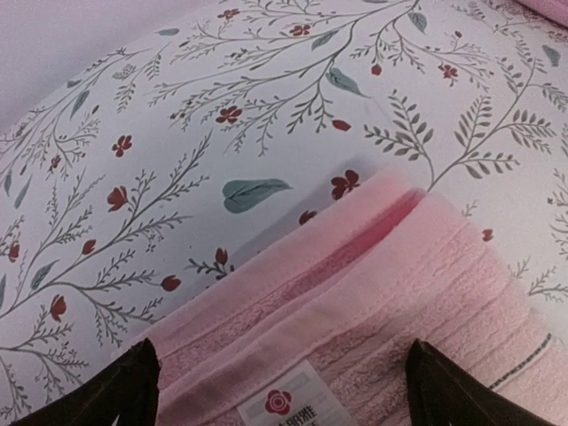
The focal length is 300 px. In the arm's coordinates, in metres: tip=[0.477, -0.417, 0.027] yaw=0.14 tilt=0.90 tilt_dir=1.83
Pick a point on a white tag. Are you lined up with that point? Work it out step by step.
White tag: at (296, 399)
Spot straight below the gripper: (282, 361)
Offset right in the image ≈ 0.005 m
Offset up in the image ≈ -0.014 m
Image right, in the arm's axes = (cos(yaw), sin(yaw)) = (cos(0.14), sin(0.14)) = (0.990, 0.140)
Image up, in the arm's axes = (-sin(yaw), cos(yaw)) = (-0.140, 0.990)
Move = offset right × image right + offset up × image up = 0.005 × (0.990, 0.140) + (-0.014) × (-0.140, 0.990) = (0.007, -0.013) m
New position = tip + move = (0.477, -0.417) + (0.007, -0.013) = (0.484, -0.430) m
Distance to move = √(0.007² + (-0.013)²) = 0.015 m
Lined up (within 0.02 m)? 0.015 < 0.02, so yes
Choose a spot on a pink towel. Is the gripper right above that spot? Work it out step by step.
Pink towel: at (419, 275)
Spot straight below the gripper: (282, 361)
Offset right in the image ≈ 0.048 m
Offset up in the image ≈ 0.027 m
Image right, in the arm's axes = (cos(yaw), sin(yaw)) = (cos(0.14), sin(0.14)) = (0.990, 0.140)
Image up, in the arm's axes = (-sin(yaw), cos(yaw)) = (-0.140, 0.990)
Move = offset right × image right + offset up × image up = 0.048 × (0.990, 0.140) + 0.027 × (-0.140, 0.990) = (0.044, 0.033) m
New position = tip + move = (0.477, -0.417) + (0.044, 0.033) = (0.521, -0.384) m
Distance to move = √(0.044² + 0.033²) = 0.055 m
Lined up (within 0.02 m)? 0.055 ≥ 0.02, so no
